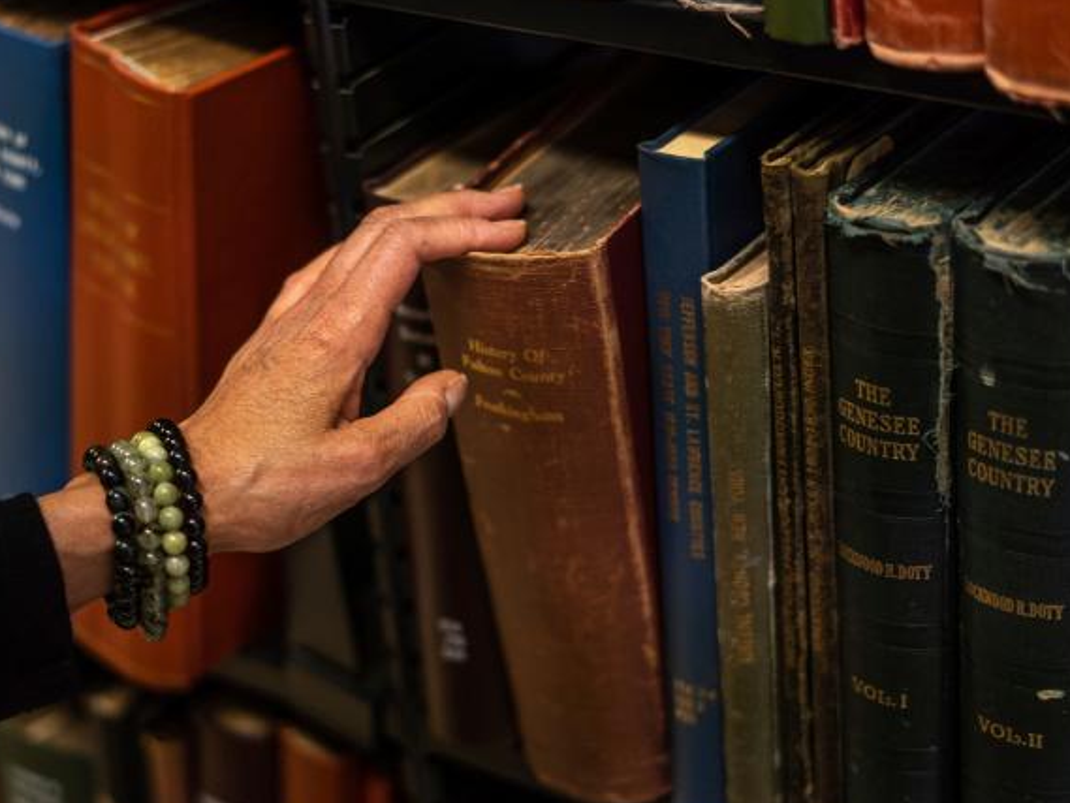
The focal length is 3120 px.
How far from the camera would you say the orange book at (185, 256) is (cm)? 125.1 centimetres.
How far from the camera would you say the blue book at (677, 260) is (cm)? 113.7 centimetres.
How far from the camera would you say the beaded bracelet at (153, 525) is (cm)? 117.5 centimetres.
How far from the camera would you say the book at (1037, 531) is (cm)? 107.5 centimetres.
